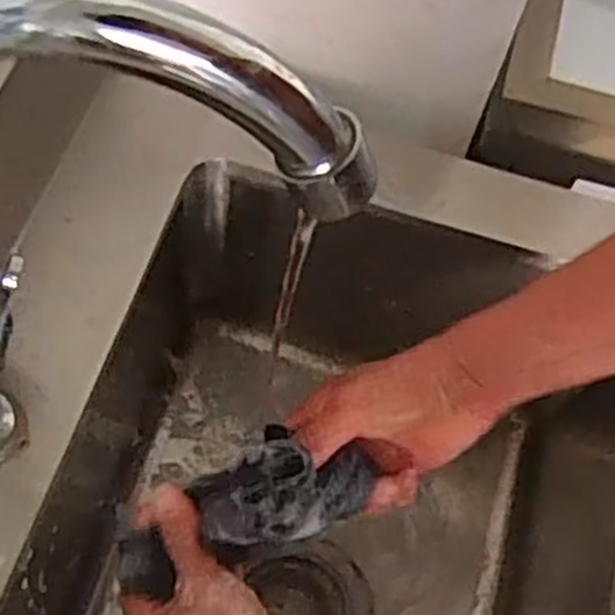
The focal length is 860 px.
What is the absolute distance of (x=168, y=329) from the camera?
652 mm

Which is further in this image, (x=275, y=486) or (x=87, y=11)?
(x=275, y=486)

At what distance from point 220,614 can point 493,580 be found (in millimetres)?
278

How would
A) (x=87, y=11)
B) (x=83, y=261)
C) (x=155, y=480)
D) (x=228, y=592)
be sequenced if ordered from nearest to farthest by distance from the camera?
(x=87, y=11) → (x=228, y=592) → (x=83, y=261) → (x=155, y=480)

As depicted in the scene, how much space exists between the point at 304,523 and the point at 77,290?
17.6 centimetres

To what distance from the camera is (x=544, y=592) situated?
2.018 feet

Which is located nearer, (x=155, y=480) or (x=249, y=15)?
(x=249, y=15)

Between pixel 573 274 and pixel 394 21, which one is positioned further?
pixel 394 21

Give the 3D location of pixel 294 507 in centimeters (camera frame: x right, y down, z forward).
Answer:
(-0.7, 10.4, 44.1)

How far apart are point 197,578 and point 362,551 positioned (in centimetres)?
23.0

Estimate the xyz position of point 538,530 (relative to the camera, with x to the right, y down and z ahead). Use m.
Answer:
(0.168, 0.164, 0.632)

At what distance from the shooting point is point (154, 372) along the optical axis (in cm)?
64.3

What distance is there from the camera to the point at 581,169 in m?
0.560

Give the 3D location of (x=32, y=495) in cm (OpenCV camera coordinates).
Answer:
(-13.3, 9.1, 40.4)

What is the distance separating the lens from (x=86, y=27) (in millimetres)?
188

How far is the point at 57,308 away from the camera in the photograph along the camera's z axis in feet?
1.519

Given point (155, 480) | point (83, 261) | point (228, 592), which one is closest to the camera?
point (228, 592)

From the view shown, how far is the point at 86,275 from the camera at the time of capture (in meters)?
0.474

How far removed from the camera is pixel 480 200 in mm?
555

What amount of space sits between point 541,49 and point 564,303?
242 millimetres

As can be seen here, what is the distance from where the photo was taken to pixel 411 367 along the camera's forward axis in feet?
1.468

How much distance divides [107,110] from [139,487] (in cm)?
26.3

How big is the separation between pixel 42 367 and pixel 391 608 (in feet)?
1.019
